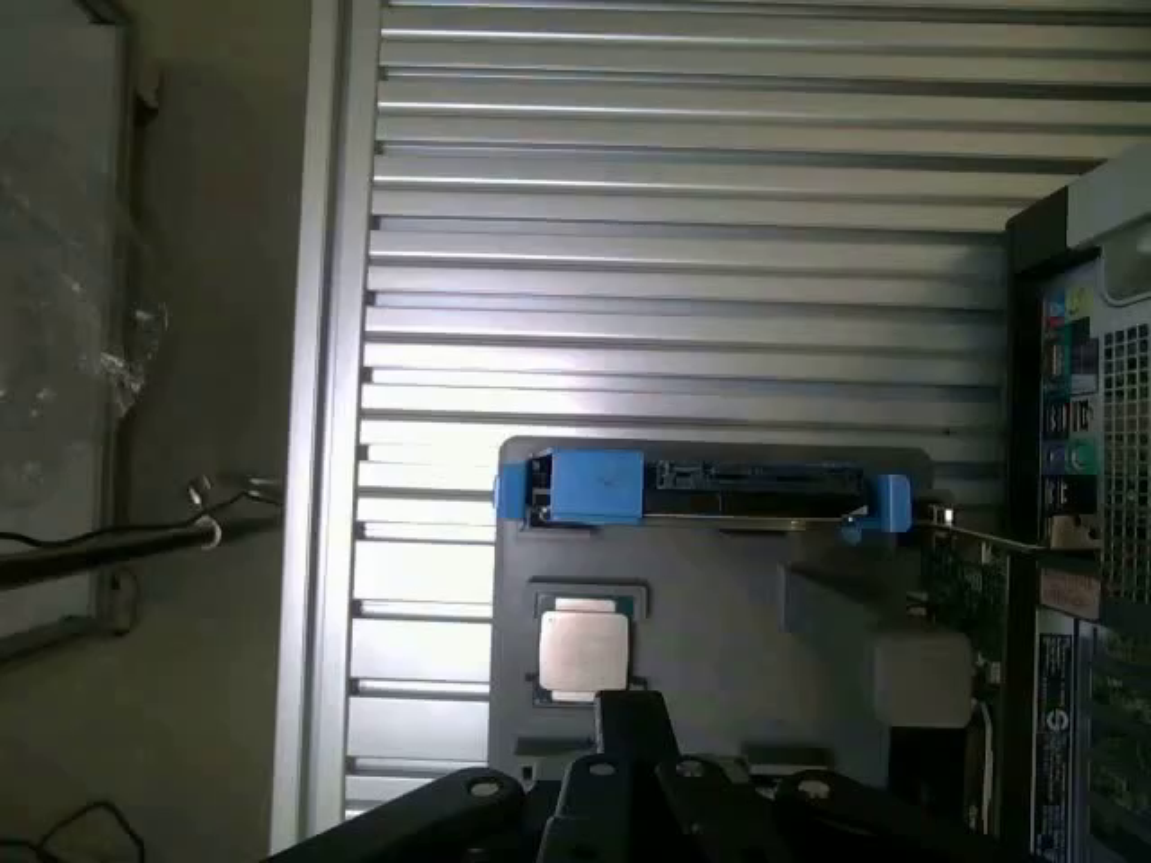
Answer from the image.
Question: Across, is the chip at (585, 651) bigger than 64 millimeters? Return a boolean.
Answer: False

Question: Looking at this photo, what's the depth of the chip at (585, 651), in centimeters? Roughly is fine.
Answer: 33 centimeters from the camera.

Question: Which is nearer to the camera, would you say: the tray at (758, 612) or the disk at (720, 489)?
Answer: The disk is nearer.

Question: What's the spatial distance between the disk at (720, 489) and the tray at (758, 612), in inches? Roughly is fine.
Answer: I'd say 6 inches.

